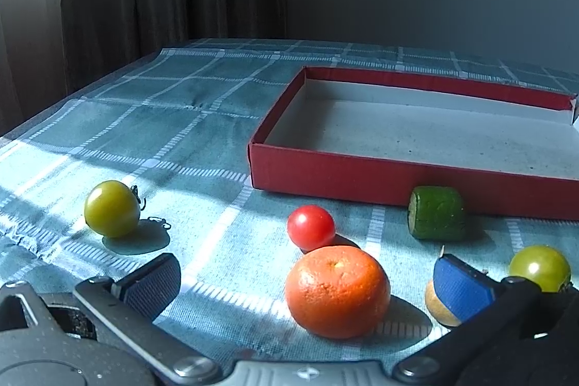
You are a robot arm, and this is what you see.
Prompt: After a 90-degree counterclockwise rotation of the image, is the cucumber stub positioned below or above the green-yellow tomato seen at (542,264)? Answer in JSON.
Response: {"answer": "below"}

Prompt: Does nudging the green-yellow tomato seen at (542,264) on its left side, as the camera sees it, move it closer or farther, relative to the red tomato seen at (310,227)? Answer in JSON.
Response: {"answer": "farther"}

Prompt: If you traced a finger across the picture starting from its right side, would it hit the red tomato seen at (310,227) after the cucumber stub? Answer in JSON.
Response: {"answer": "yes"}

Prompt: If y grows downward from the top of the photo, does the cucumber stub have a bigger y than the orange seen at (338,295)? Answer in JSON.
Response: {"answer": "no"}

